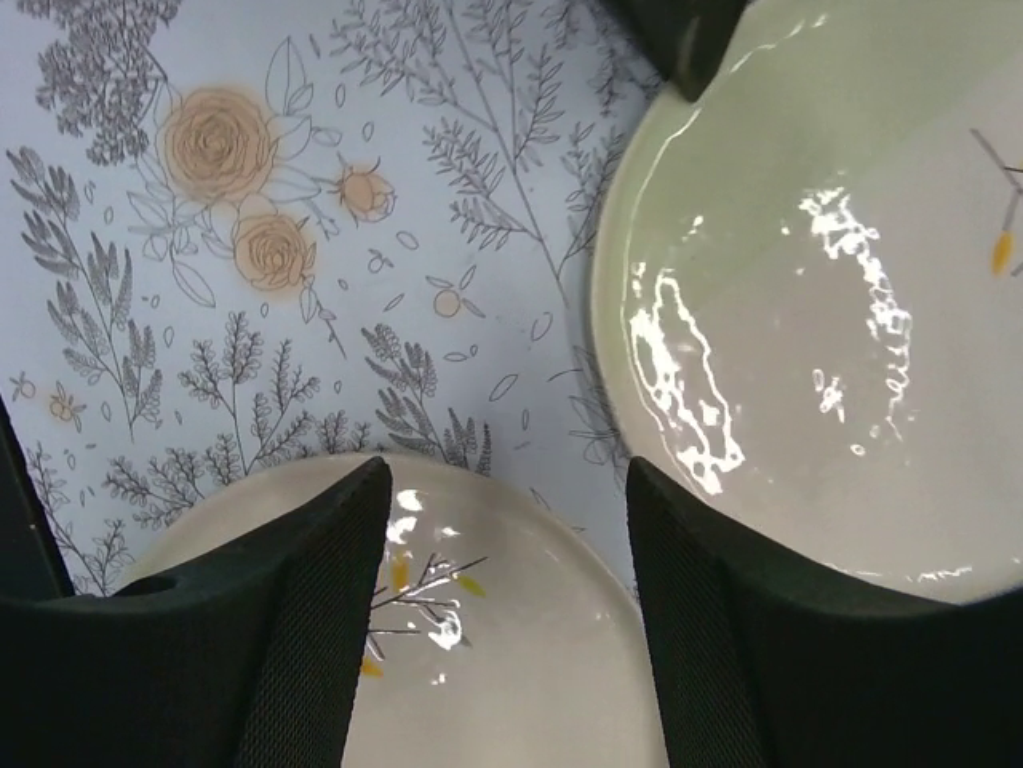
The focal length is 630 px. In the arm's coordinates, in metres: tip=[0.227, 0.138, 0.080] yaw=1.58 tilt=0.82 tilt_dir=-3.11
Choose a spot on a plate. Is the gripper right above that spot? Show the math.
Plate: pixel (808, 296)
Going straight down, the gripper lands at: (515, 436)
Error right in the picture: about 0.099 m
Error up in the picture: about 0.048 m
Picture right, in the arm's axes = (cos(yaw), sin(yaw)) = (cos(1.58), sin(1.58)) = (-0.009, 1.000)
Picture up, in the arm's axes = (-sin(yaw), cos(yaw)) = (-1.000, -0.009)
Move = error right * picture right + error up * picture up = 0.099 * (-0.009, 1.000) + 0.048 * (-1.000, -0.009) = (-0.049, 0.099) m
New position = tip + move = (0.227, 0.138) + (-0.049, 0.099) = (0.178, 0.237) m
Length of the move = sqrt((-0.049)^2 + 0.099^2) = 0.110 m
Lined up (within 0.02 m)? 0.110 >= 0.02, so no
